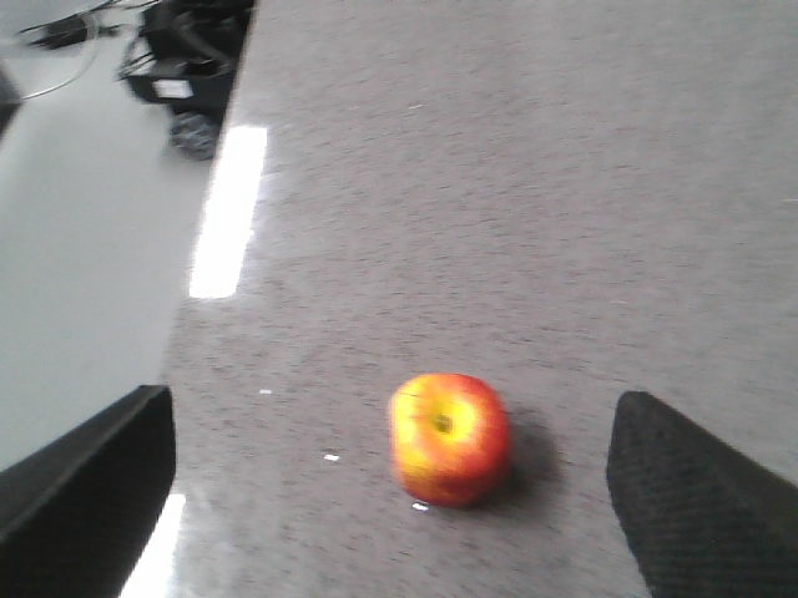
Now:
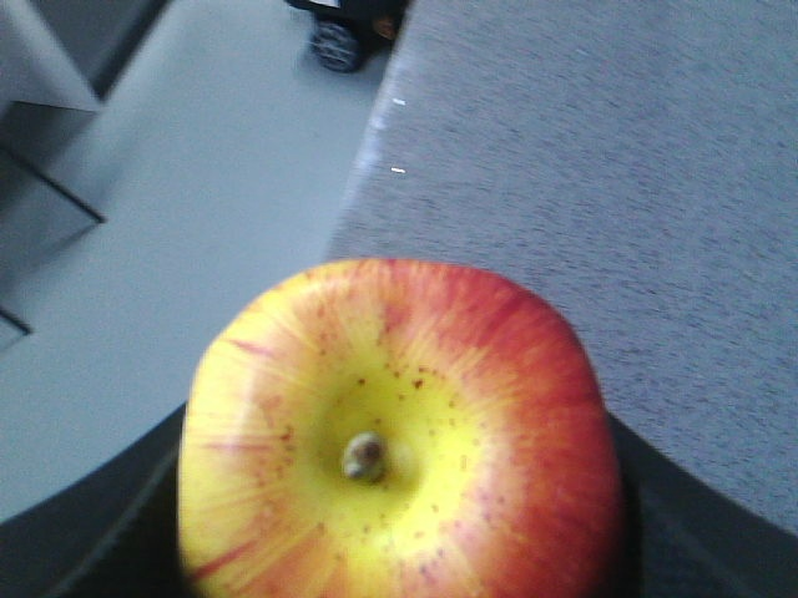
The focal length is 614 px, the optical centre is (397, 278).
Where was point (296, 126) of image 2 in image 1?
[165, 221]
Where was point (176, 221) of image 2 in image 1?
[41, 344]
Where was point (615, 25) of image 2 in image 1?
[445, 74]
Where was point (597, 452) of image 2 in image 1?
on the gripper
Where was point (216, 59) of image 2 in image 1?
[69, 165]
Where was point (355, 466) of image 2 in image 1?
moved
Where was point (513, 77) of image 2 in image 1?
[351, 139]
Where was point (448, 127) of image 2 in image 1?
[289, 199]
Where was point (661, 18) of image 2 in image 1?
[488, 62]
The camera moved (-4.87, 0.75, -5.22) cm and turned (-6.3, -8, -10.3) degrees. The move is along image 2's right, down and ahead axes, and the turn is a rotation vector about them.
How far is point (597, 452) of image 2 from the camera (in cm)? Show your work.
Same point in image 1: it moves with the camera, so can't triangulate
Estimated depth ≈ 8.3 cm
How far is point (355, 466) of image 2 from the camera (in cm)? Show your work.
Same point in image 1: it moved, so can't triangulate
Estimated depth ≈ 8.5 cm
